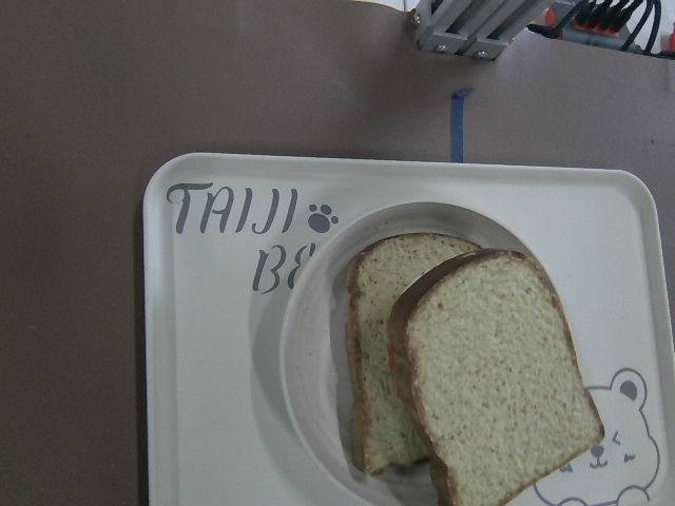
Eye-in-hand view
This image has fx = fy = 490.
between the spot at pixel [256, 416] and the spot at pixel [507, 26] which is further from camera
1: the spot at pixel [507, 26]
2: the spot at pixel [256, 416]
1: the spot at pixel [507, 26]
Distance from the spot at pixel [507, 26] to the spot at pixel [255, 56]?
1: 9.4 centimeters
2: 17.7 centimeters
2: 17.7 centimeters
How far does the spot at pixel [384, 164] lie from the point of view of this shot?
1: 33.8 centimeters
2: 21.8 centimeters
1: 33.8 centimeters
In this picture, how far from the camera is the spot at pixel [297, 329]?
1: 64.5 centimeters
2: 31.0 centimeters
3: 44.7 centimeters
4: 93.1 centimeters
2: 31.0 centimeters
How far back from the lens is the spot at pixel [536, 443]?
1: 29.4 centimeters
2: 7.0 centimeters
3: 3.4 centimeters
4: 14.4 centimeters
1: 29.4 centimeters
Find the real distance, not the image one, between the spot at pixel [256, 416] and the spot at pixel [536, 443].
1: 44.6 centimeters
2: 27.5 centimeters
3: 10.4 centimeters
4: 16.9 centimeters
4: 16.9 centimeters
